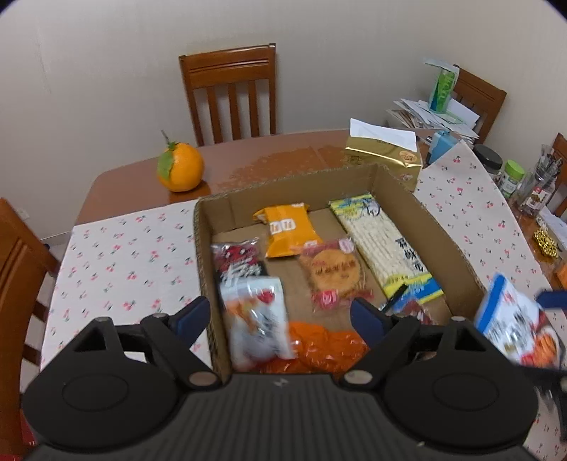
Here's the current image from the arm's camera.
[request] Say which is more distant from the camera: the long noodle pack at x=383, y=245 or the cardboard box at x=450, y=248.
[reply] the long noodle pack
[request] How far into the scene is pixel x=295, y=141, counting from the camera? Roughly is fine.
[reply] 52 cm
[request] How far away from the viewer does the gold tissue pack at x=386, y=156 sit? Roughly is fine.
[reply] 38 cm
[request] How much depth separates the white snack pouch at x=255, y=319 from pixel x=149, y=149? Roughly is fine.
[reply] 84 cm
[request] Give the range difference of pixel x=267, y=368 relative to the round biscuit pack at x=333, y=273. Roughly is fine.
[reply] -5 cm
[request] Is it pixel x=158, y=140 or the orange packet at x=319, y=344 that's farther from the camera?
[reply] pixel x=158, y=140
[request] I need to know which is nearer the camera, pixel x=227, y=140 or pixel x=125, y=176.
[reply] pixel x=125, y=176
